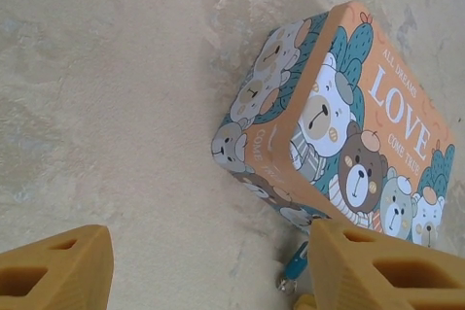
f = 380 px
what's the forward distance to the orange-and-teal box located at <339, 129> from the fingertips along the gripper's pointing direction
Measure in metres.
0.127
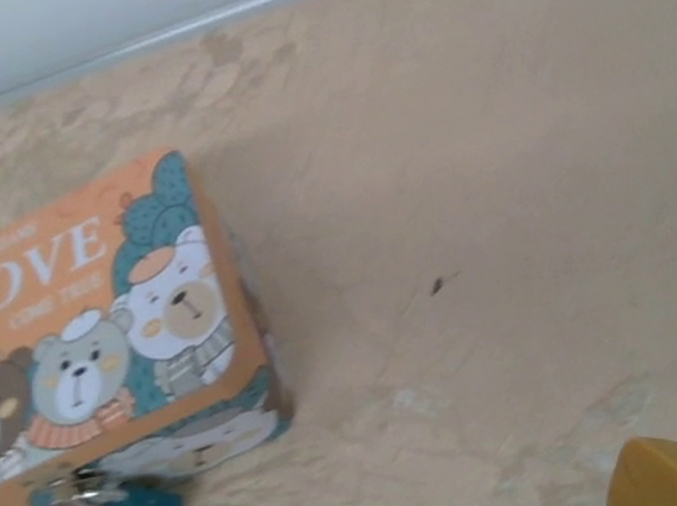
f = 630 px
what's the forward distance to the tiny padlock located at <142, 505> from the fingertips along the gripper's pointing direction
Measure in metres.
0.114
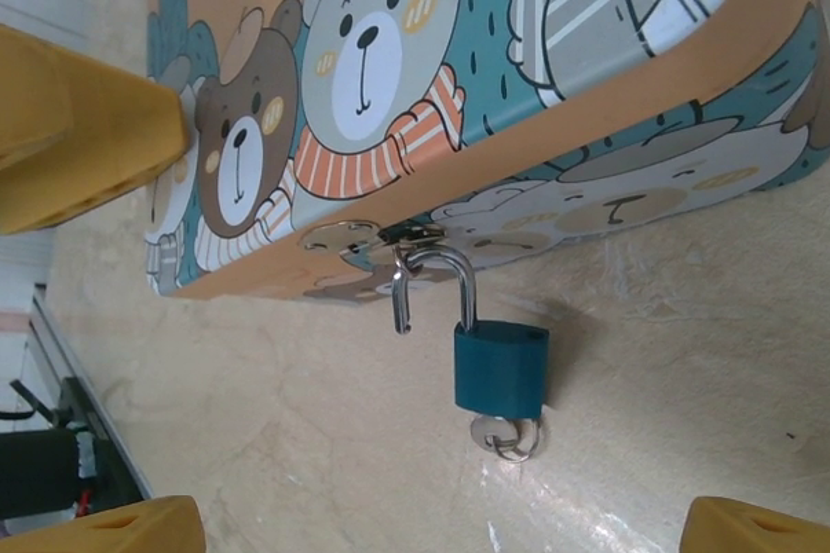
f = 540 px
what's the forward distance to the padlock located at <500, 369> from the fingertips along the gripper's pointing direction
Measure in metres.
0.049
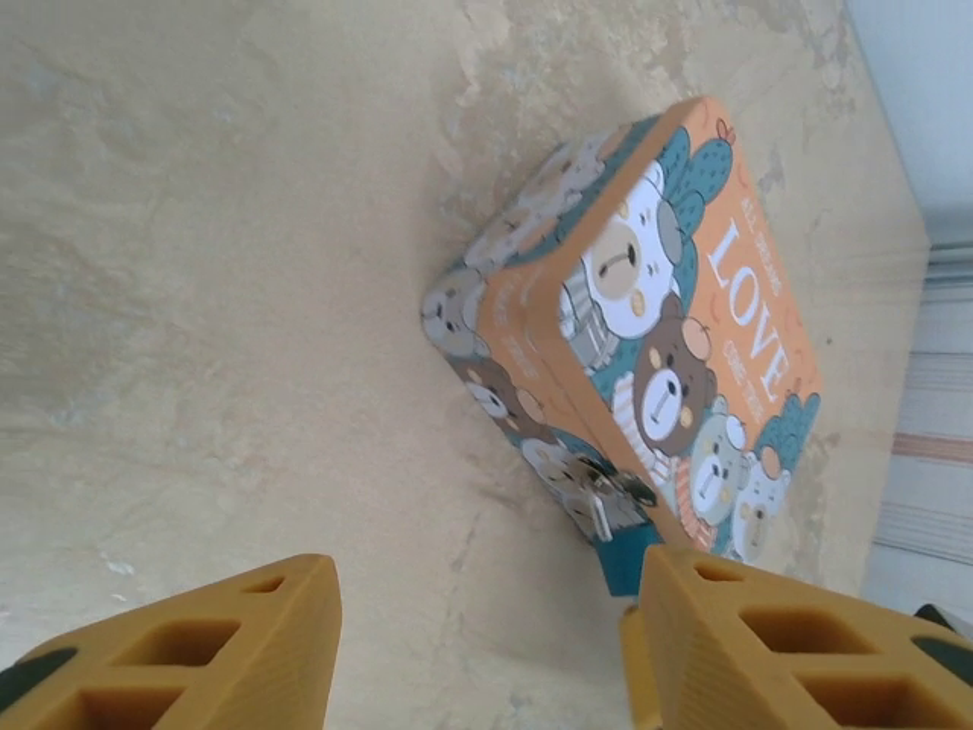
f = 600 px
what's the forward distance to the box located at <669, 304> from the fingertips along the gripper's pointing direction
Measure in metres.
0.126
